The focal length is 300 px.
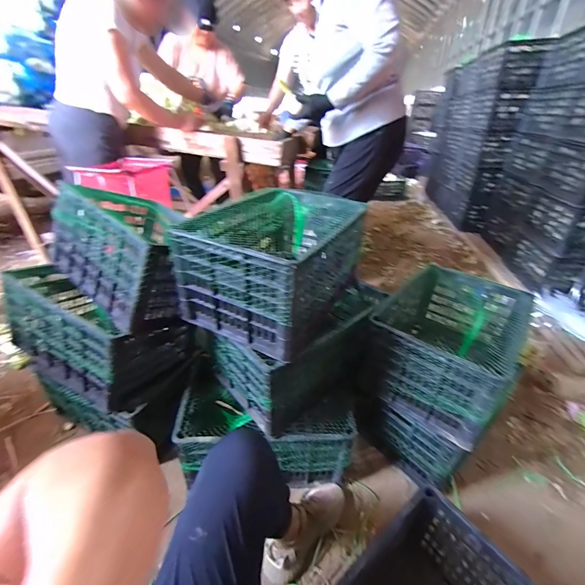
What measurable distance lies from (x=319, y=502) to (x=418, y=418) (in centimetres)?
31.8

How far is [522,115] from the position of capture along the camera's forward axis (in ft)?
6.759

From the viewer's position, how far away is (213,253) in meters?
0.571

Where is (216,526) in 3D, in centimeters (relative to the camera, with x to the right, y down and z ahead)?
(-10.2, 31.4, 40.0)

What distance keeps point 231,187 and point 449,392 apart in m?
1.350

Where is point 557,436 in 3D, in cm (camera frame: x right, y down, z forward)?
(88.3, 47.9, 99.4)

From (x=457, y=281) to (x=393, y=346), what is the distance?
1.407 ft

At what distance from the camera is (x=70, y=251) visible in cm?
85.6

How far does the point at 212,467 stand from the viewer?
0.451m

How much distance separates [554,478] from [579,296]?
3.264ft

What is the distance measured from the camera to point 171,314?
0.788m

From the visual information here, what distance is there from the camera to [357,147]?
115.2 cm

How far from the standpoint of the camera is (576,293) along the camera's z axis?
146.1 cm

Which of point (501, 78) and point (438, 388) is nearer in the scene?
point (438, 388)

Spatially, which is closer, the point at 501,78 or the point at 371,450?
the point at 371,450

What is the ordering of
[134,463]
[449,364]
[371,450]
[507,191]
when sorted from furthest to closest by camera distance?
[507,191], [371,450], [449,364], [134,463]

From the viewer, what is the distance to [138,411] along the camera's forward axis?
0.798 m

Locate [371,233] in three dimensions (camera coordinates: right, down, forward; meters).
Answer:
(0.735, -0.548, 2.773)

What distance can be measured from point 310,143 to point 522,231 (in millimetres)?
1428

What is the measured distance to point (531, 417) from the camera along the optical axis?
107.0cm

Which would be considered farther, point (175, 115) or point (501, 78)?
point (501, 78)

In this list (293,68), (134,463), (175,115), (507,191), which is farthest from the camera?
(507,191)

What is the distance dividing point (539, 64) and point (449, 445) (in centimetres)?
240.9
